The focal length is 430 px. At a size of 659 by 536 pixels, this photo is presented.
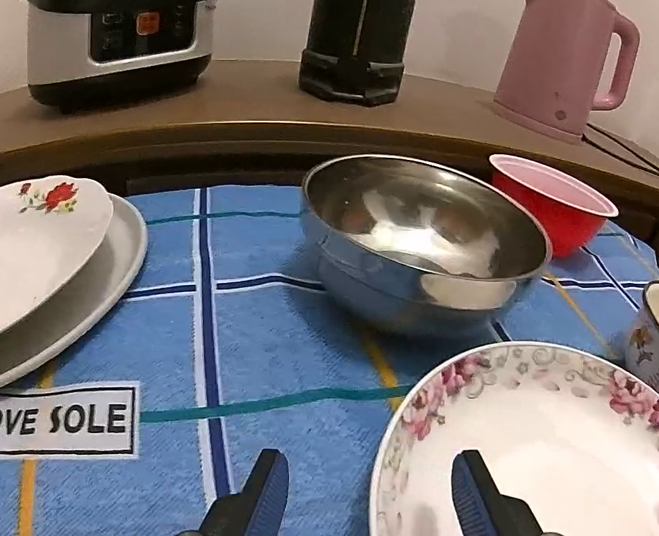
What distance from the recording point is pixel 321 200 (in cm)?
21.9

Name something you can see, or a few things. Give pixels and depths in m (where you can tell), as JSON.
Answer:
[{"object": "grey plate", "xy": [113, 282], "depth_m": 0.212}, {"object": "rice cooker", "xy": [120, 11]}, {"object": "blue checked tablecloth", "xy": [224, 324], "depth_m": 0.201}, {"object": "wooden sideboard", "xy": [259, 101], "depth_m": 0.391}, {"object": "pink kettle", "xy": [564, 60], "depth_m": 0.456}, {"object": "red bowl", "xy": [557, 206], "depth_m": 0.273}]

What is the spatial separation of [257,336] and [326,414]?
0.173ft

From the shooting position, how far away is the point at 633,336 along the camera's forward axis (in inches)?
7.82

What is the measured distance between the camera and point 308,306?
217mm

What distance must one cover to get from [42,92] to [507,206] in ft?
1.392

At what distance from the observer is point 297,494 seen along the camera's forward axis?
0.135 metres

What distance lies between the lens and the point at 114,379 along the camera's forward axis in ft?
0.545

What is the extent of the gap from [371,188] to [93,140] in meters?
0.227

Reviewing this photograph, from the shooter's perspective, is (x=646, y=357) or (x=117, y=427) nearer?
(x=117, y=427)

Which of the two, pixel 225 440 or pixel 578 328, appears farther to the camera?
pixel 578 328

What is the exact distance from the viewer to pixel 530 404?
0.170m

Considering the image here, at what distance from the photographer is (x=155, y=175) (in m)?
0.332

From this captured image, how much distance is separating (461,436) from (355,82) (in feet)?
1.183

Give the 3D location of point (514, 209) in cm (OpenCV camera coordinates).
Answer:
(10.6, -3.7, 23.1)

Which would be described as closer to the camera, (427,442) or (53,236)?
(427,442)

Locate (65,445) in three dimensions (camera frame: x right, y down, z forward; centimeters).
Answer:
(-10.8, 6.4, 13.6)

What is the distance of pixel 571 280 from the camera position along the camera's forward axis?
286 millimetres
